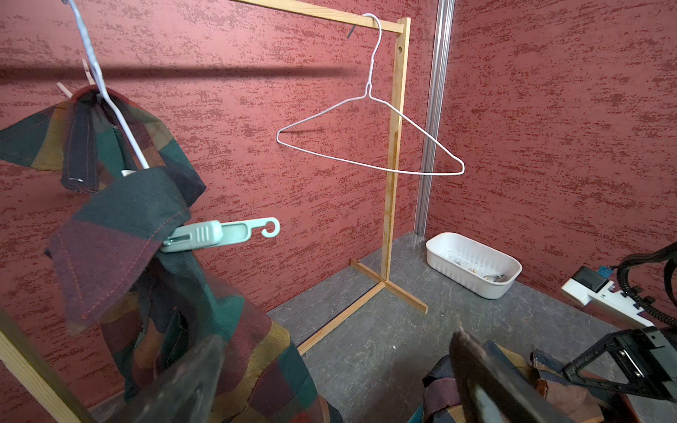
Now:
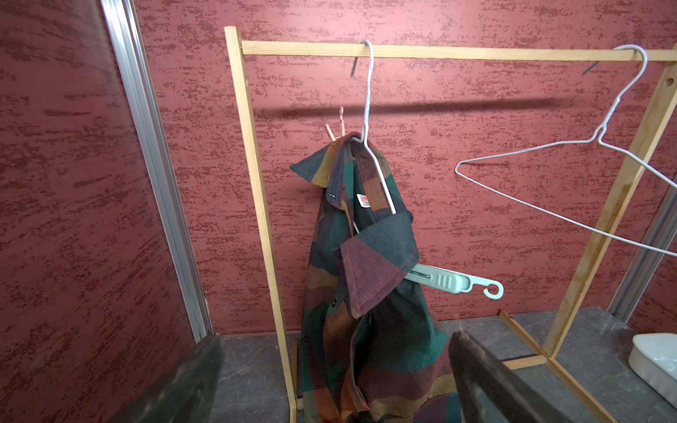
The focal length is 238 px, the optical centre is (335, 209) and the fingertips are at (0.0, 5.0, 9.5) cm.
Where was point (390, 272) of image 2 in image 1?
[135, 249]
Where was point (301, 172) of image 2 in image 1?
[4, 153]
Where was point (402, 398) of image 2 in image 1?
[222, 395]
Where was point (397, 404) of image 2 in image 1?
[223, 404]
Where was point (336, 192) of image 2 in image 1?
[85, 173]
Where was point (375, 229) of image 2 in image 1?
[102, 197]
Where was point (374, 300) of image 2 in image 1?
[115, 296]
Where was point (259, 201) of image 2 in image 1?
out of view
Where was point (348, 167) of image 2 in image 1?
[105, 138]
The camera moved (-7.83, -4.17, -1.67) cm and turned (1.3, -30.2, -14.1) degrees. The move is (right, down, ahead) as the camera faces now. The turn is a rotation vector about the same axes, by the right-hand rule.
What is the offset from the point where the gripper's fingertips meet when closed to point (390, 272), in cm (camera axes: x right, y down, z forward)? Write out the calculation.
In image 1: (135, 249)
Lens distortion: small
Without the rotation = (135, 249) rotated by (-1.3, 30.2, 14.1) degrees = (289, 220)
Shift in x = 289 − 390 = -101 px
Pixels from centre = 289 − 335 = -46 px
Depth = (focal length × move right − pixels from centre × move ahead) ÷ shift = (238 × (-7.83) − (-46) × (-1.67)) ÷ (-101) = (-1863.54 − 76.82) ÷ (-101) = -1940.36 ÷ (-101) = 19.2 cm
Right of the camera ≈ 4.4 cm
Down from the camera ≈ 4.7 cm
From the fingertips = (right, down, depth) − fingertips = (4.4, 4.7, 19.2) − (0.0, 5.0, 9.5) = (4.4, -0.3, 9.7) cm
Between the fingers? no
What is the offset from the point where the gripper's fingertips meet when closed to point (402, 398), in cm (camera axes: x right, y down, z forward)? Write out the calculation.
In image 1: (222, 395)
Lens distortion: small
Without the rotation = (222, 395) rotated by (-1.3, 30.2, 14.1) degrees = (317, 363)
Shift in x = 317 − 402 = -85 px
Pixels from centre = 317 − 335 = -18 px
Depth = (focal length × move right − pixels from centre × move ahead) ÷ shift = (238 × (-7.83) − (-18) × (-1.67)) ÷ (-85) = (-1863.54 − 30.06) ÷ (-85) = -1893.6 ÷ (-85) = 22.3 cm
Right of the camera ≈ 6.2 cm
Down from the camera ≈ 16.6 cm
From the fingertips = (right, down, depth) − fingertips = (6.2, 16.6, 22.3) − (0.0, 5.0, 9.5) = (6.2, 11.6, 12.8) cm
Between the fingers? no
